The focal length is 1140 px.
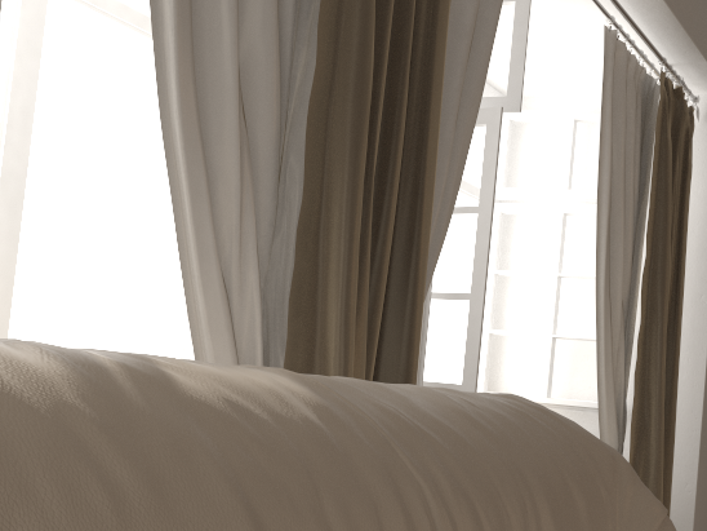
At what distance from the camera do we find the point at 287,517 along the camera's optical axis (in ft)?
2.97

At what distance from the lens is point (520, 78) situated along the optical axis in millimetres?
3652

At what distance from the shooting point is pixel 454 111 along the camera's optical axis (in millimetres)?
2823

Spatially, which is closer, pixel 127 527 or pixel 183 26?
pixel 127 527

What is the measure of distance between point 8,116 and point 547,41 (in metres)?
2.39

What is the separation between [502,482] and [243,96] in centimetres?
107

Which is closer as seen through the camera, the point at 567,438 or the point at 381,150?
the point at 567,438

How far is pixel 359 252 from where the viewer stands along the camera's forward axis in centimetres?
228

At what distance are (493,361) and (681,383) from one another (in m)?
0.87

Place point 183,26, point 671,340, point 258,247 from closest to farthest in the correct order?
point 183,26, point 258,247, point 671,340

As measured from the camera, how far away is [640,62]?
460cm

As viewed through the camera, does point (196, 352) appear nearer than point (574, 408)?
Yes

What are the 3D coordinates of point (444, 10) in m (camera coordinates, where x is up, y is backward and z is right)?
(0.57, -2.60, 0.21)

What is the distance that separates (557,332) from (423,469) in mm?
3985

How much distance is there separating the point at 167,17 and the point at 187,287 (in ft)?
1.51

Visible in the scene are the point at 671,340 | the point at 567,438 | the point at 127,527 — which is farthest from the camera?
the point at 671,340

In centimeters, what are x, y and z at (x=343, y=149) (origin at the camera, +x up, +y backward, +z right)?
(22, -220, -2)

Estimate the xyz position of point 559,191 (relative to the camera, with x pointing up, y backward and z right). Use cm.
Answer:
(33, -508, 92)

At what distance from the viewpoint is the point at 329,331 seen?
2193 millimetres

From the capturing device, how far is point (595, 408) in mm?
4844

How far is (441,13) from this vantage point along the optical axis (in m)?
2.59

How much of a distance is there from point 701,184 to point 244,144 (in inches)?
127

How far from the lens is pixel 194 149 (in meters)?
1.99
